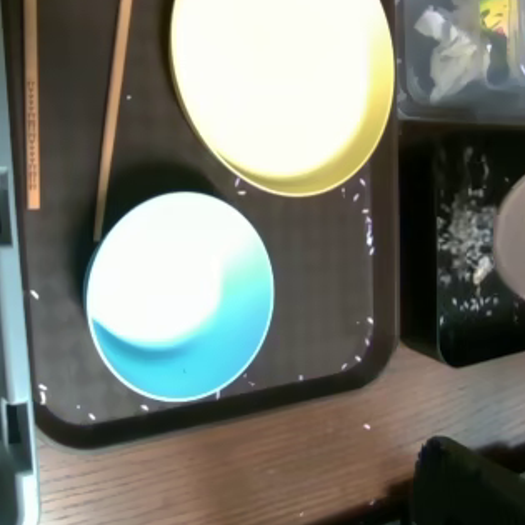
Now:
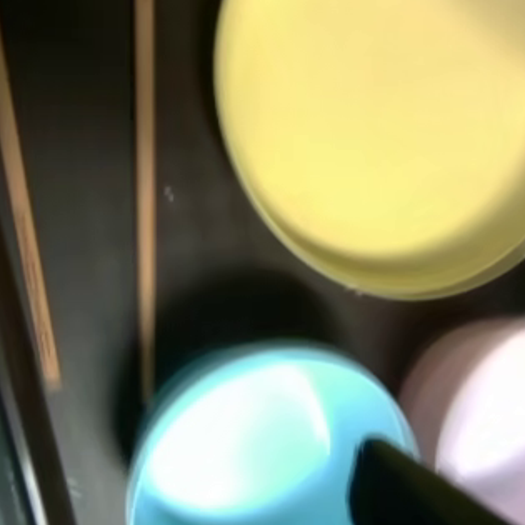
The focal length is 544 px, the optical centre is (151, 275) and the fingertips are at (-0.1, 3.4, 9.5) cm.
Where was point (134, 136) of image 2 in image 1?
[112, 54]
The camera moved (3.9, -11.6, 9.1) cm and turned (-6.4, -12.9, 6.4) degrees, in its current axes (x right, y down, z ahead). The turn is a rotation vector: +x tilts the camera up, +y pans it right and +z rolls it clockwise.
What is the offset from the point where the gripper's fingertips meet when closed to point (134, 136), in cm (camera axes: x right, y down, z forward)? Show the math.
Same point in image 1: (112, 54)
Lens distortion: small
With the camera's turn undone = (112, 54) rotated by (6.4, 12.9, -6.4) degrees = (207, -23)
Shift in y = -23 - 136 = -159 px
Pixels from centre = -23 - 275 = -298 px
Depth = (focal length * move down - pixels from centre * move ahead) / shift = (544 * (-11.6) - (-298) * 9.1) / (-159) = (-6310.4 - (-2711.8)) / (-159) = -3598.6 / (-159) = 22.6 cm
Right of the camera = (x - centre x) * depth / focal length = (134 - 151) * 22.6 / 544 = -0.7 cm
Down from the camera = (y - centre y) * depth / focal length = (136 - 275) * 22.6 / 544 = -5.8 cm
From the fingertips = (right, down, depth) - fingertips = (-0.7, -5.8, 22.6) - (-0.1, 3.4, 9.5) = (-0.6, -9.2, 13.1) cm
Between the fingers? no
